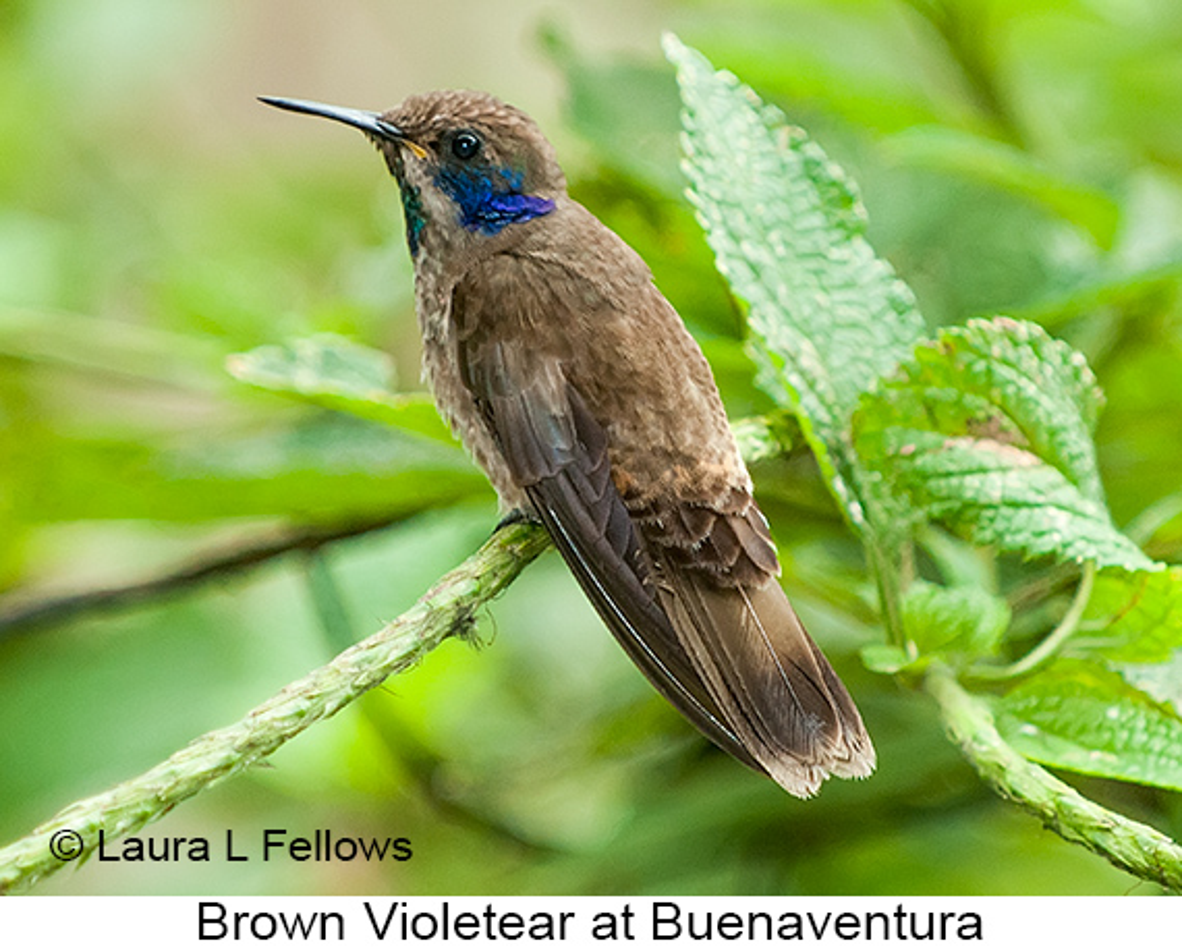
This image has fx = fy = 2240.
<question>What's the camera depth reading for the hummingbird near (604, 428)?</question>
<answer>about 27.0 centimeters</answer>
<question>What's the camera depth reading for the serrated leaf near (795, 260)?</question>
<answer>about 25.6 centimeters</answer>
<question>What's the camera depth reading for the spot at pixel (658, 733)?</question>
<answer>about 32.7 centimeters</answer>
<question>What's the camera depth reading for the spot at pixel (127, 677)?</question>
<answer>about 34.8 centimeters</answer>
